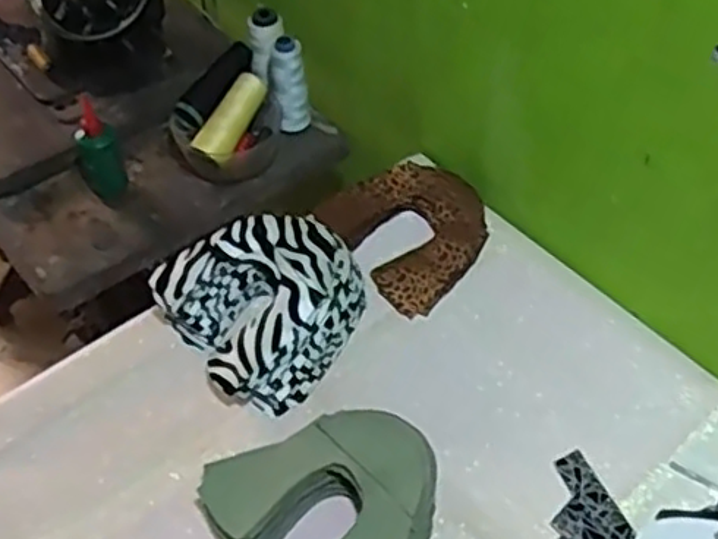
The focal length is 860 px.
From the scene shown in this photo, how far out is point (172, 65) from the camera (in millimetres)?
1099

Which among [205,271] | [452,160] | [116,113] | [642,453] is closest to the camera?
[642,453]

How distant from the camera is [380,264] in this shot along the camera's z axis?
86.1cm

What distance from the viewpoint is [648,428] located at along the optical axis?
29.07 inches

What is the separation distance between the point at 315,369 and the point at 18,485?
0.27m

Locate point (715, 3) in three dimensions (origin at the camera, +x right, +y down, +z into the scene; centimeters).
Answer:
(24.4, -18.2, 58.8)

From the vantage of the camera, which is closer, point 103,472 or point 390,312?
point 103,472

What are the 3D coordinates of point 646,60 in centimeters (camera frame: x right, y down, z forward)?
(22.4, -16.2, 66.8)

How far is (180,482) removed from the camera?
0.73m

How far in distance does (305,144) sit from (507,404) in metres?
0.40

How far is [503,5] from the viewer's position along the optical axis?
0.76 m

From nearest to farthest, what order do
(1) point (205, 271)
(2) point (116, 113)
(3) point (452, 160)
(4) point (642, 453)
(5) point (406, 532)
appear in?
1. (5) point (406, 532)
2. (4) point (642, 453)
3. (1) point (205, 271)
4. (3) point (452, 160)
5. (2) point (116, 113)

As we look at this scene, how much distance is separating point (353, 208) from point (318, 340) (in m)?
0.17

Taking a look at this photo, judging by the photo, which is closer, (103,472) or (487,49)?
(103,472)

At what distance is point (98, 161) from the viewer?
36.63 inches

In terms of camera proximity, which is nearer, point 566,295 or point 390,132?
point 566,295

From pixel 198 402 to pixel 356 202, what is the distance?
26.5cm

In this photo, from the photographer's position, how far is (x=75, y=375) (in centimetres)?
78.1

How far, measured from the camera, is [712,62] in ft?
2.01

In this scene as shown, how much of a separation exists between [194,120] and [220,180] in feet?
0.23

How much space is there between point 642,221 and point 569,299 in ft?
0.38

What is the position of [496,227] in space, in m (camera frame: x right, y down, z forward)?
(0.141, -0.043, 0.881)

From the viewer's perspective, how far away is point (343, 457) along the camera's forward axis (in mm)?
679
